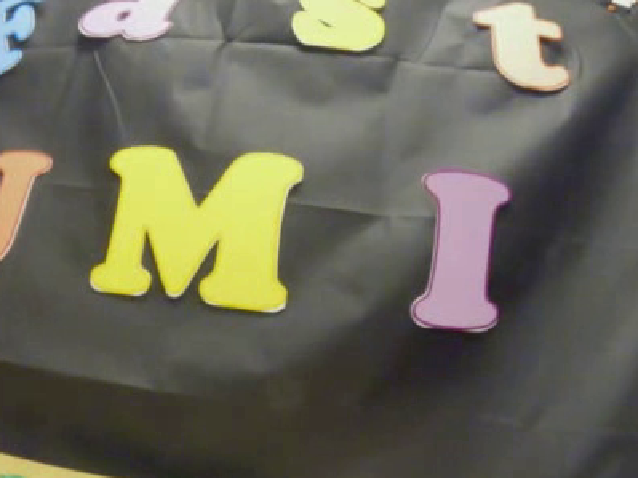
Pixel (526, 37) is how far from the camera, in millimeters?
The depth is 1032 millimeters.
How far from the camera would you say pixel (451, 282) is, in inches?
Roughly 33.6 inches.
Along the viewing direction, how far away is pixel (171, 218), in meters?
I'd say 0.885 meters.
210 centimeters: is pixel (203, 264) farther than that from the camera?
no
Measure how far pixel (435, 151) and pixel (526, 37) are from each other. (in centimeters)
Straight line: 44.4 centimeters.
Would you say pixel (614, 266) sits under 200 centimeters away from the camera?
yes
